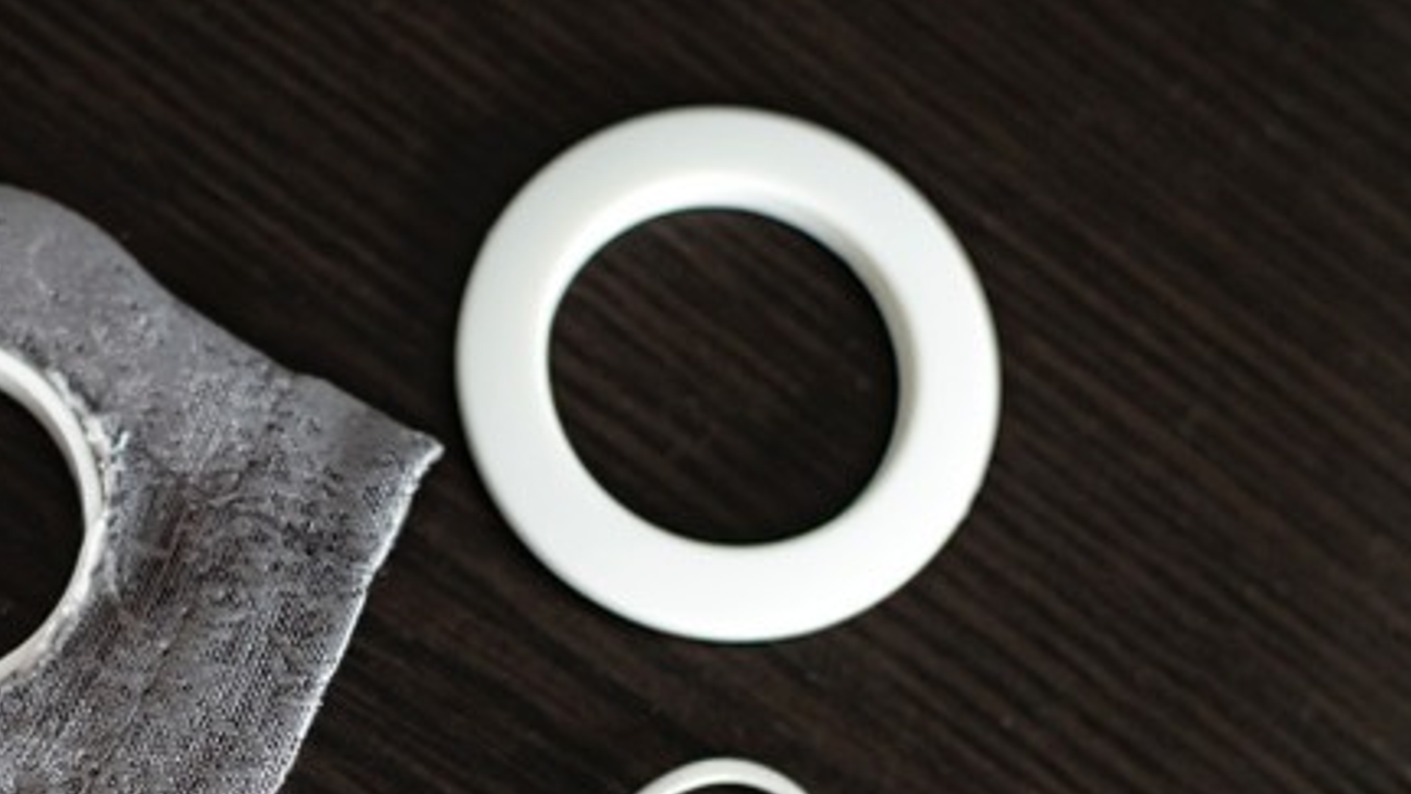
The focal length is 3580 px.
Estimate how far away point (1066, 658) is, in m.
0.385
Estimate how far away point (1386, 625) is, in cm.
38.9
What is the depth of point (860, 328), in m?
0.391
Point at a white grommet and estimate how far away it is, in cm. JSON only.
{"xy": [811, 207], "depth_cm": 38.9}
